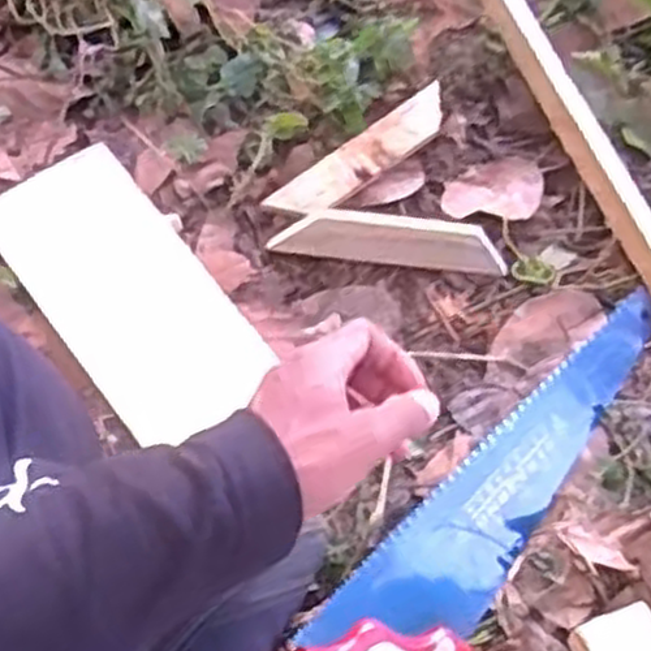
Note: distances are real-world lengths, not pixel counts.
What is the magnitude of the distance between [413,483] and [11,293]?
0.307 metres

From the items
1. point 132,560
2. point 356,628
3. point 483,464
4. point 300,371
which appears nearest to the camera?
point 132,560

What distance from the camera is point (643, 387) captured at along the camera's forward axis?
0.671m

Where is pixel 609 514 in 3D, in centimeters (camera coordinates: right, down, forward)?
(17.9, 12.0, 61.6)

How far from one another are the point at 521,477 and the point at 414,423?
0.192 meters

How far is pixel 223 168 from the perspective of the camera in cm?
74.1

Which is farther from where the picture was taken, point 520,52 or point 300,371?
point 520,52

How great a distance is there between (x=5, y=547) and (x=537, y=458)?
368 millimetres

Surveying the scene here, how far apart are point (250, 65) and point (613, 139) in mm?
281

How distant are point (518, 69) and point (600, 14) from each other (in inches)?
3.52

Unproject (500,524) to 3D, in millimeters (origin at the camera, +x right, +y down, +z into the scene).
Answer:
(110, 125, 611)

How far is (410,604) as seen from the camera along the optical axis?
1.867 ft

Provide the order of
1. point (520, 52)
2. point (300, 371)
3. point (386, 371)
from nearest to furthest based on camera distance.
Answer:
point (300, 371) < point (386, 371) < point (520, 52)

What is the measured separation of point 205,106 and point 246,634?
0.410 m

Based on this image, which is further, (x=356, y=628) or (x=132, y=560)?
(x=356, y=628)

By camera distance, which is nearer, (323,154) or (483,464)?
(483,464)

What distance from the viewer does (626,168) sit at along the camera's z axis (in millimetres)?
742

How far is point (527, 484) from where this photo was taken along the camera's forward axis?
0.623m

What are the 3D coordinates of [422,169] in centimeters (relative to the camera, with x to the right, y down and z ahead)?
(7.3, -11.7, 74.7)

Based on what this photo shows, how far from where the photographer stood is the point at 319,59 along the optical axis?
74.2 cm

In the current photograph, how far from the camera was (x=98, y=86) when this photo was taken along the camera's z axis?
75.6 cm

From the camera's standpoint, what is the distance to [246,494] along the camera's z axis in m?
0.403

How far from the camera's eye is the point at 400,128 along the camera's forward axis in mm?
737
